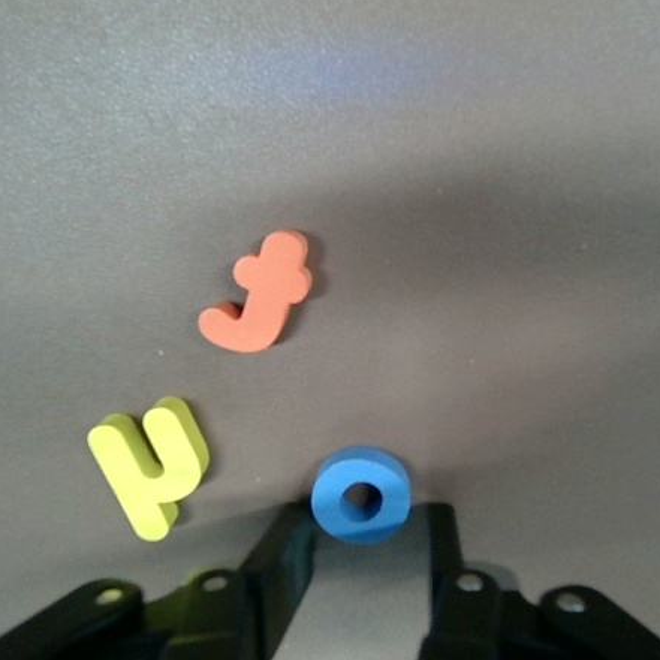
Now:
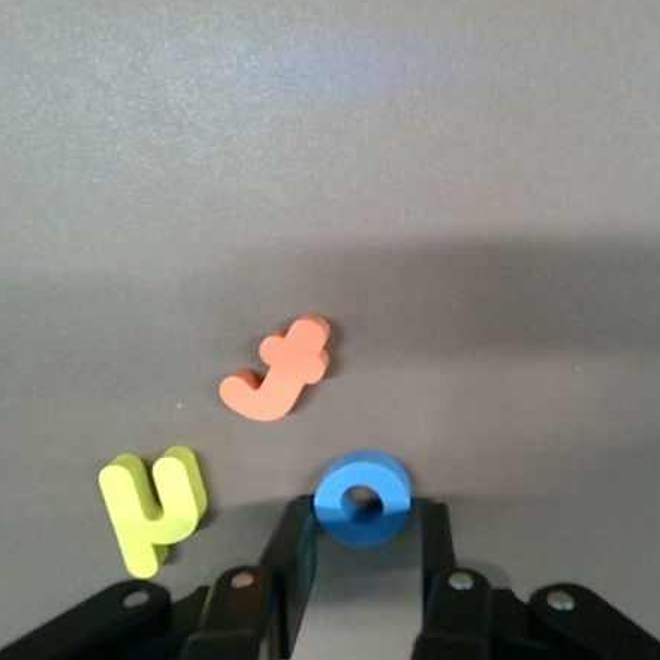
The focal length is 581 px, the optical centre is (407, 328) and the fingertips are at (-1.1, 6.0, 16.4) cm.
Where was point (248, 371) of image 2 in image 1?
[227, 303]
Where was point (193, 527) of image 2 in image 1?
[198, 480]
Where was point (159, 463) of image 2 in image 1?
[149, 416]
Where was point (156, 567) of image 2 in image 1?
[166, 529]
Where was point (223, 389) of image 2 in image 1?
[203, 324]
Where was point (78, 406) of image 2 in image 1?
[53, 369]
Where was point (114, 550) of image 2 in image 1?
[118, 515]
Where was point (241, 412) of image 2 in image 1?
[226, 346]
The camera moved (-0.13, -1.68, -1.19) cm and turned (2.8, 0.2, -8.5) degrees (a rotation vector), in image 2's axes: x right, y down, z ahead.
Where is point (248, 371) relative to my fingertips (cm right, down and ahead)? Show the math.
Same point in image 1: (227, 303)
Lens distortion: small
Corrected for the turn = (227, 303) rotated by (-2.8, -0.2, 8.5) degrees = (229, 305)
Parallax in y = 305 - 371 = -66 px
Pixels from centre = 305 - 328 = -23 px
Depth = (focal length * move down - pixels from centre * move ahead) / parallax = (581 * (-1.68) - (-23) * (-1.19)) / (-66) = (-976.08 - 27.37) / (-66) = -1003.45 / (-66) = 15.2 cm
Right of the camera = (x - centre x) * depth / focal length = (248 - 407) * 15.2 / 581 = -4.2 cm
Down from the camera = (y - centre y) * depth / focal length = (371 - 328) * 15.2 / 581 = 1.1 cm
Offset = (right, down, depth) - fingertips = (-4.2, 1.1, 15.2) - (-1.1, 6.0, 16.4) = (-3.1, -4.9, -1.2) cm
Between the fingers? no
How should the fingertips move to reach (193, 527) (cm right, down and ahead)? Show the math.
Same point in image 1: (198, 480)
Lens distortion: small
Corrected for the turn = (198, 480) rotated by (-2.8, -0.2, 8.5) degrees = (170, 477)
Parallax in y = 477 - 527 = -50 px
Pixels from centre = 477 - 328 = 149 px
Depth = (focal length * move down - pixels from centre * move ahead) / parallax = (581 * (-1.68) - 149 * (-1.19)) / (-50) = (-976.08 - (-177.31)) / (-50) = -798.77 / (-50) = 16.0 cm
Right of the camera = (x - centre x) * depth / focal length = (193 - 407) * 16.0 / 581 = -5.9 cm
Down from the camera = (y - centre y) * depth / focal length = (527 - 328) * 16.0 / 581 = 5.5 cm
Offset = (right, down, depth) - fingertips = (-5.9, 5.5, 16.0) - (-1.1, 6.0, 16.4) = (-4.8, -0.5, -0.4) cm
Between the fingers? maybe
